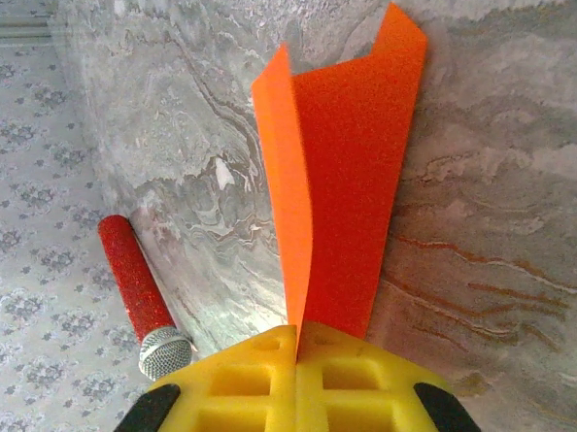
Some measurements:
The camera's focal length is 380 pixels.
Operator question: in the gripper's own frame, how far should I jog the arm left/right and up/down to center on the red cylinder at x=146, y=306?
Left: 156 millimeters, down: 202 millimeters
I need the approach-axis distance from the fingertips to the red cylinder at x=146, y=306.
Around 246 millimeters
